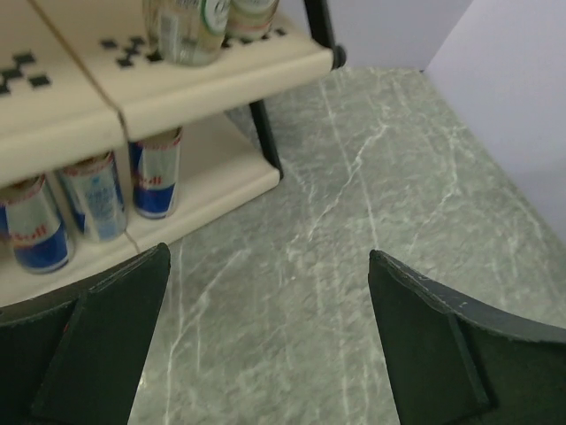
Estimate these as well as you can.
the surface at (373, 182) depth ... 620mm
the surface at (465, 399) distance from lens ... 70mm
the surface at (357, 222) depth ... 557mm
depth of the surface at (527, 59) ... 721mm
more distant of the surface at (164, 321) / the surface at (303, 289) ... The surface at (303, 289)
